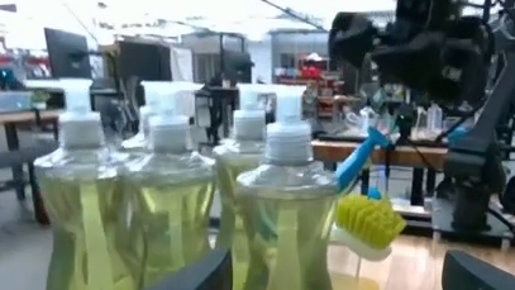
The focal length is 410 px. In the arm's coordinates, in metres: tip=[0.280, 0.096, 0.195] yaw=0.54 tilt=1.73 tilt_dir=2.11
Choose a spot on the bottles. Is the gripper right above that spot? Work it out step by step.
Bottles: pixel (275, 247)
Going straight down, the gripper lands: below the picture
Error right in the picture ≈ -0.031 m
Error up in the picture ≈ 0.134 m
Picture right, in the arm's axes = (cos(yaw), sin(yaw)) = (cos(0.54), sin(0.54)) = (0.858, 0.514)
Picture up, in the arm's axes = (-sin(yaw), cos(yaw)) = (-0.514, 0.858)
Move = error right * picture right + error up * picture up = -0.031 * (0.858, 0.514) + 0.134 * (-0.514, 0.858) = (-0.095, 0.099) m
New position = tip + move = (0.280, 0.096) + (-0.095, 0.099) = (0.185, 0.195) m
Length of the move = sqrt((-0.095)^2 + 0.099^2) = 0.137 m
Lined up (within 0.02 m)? 0.137 >= 0.02, so no
